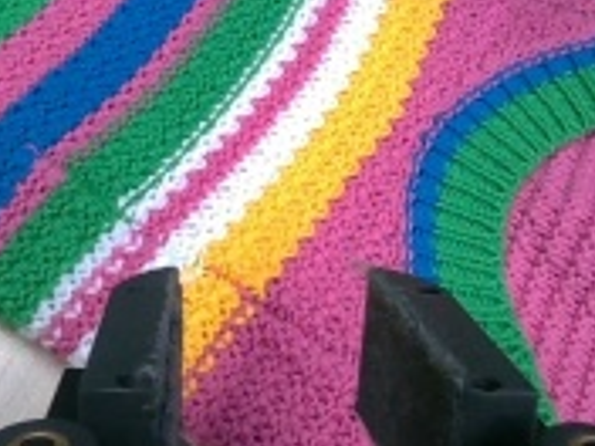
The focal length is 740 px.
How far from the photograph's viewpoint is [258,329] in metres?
0.143

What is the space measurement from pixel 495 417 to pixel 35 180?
0.106m

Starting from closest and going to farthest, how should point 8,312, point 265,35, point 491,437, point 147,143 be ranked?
point 491,437
point 8,312
point 147,143
point 265,35

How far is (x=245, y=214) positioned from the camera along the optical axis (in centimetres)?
15.3

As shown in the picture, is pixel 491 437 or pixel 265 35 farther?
pixel 265 35

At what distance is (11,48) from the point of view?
0.160 m

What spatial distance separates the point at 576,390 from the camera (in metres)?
0.156

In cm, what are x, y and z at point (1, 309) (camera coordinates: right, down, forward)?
(-5.7, 1.7, 13.6)

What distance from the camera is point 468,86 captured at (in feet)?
0.595

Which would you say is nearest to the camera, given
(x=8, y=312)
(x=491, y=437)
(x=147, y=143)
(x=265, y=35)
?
(x=491, y=437)

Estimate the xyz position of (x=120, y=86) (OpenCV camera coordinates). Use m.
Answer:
(-0.040, -0.030, 0.162)

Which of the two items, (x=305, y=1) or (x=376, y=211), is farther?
(x=305, y=1)

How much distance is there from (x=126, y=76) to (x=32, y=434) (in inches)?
4.36

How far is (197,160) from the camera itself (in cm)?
15.8

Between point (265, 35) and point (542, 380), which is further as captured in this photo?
point (265, 35)

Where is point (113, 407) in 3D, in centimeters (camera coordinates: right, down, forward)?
(-1.8, 1.8, 7.1)

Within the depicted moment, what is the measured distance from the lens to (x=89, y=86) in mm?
160

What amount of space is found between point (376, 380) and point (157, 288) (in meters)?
0.033

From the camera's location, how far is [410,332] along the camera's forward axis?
89 millimetres

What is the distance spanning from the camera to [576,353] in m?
0.160

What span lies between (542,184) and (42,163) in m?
0.112

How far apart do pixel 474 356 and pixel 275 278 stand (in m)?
0.071
